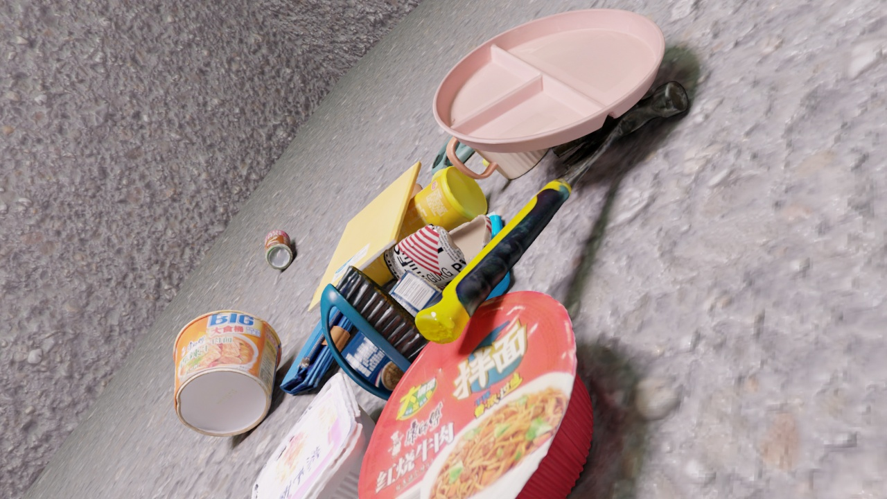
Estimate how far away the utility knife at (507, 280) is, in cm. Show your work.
Opposite edges: (499, 215), (498, 296)
Physical size across the view ≈ 8.4 cm
Size in the image = √((499 - 498)² + (296 - 215)²) = 81 px
Focal length ≈ 640 px
Depth = focal length · physical size / size in the image = 640 · 8.4 / 81 = 66.4 cm
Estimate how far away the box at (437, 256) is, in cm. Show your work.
Opposite edges: (394, 277), (490, 219)
Physical size across the view ≈ 11.8 cm
Size in the image = √((490 - 394)² + (277 - 219)²) = 112 px
Depth = focal length · physical size / size in the image = 640 · 11.8 / 112 = 67.4 cm
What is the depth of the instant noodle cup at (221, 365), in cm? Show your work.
Opposite edges: (227, 310), (227, 436)
Physical size across the view ≈ 17.3 cm
Size in the image = 436 - 310 = 126 px
Depth = focal length · physical size / size in the image = 640 · 17.3 / 126 = 87.9 cm
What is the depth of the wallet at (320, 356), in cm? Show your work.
Opposite edges: (342, 314), (291, 395)
Physical size across the view ≈ 12.3 cm
Size in the image = √((342 - 291)² + (395 - 314)²) = 96 px
Depth = focal length · physical size / size in the image = 640 · 12.3 / 96 = 82.0 cm
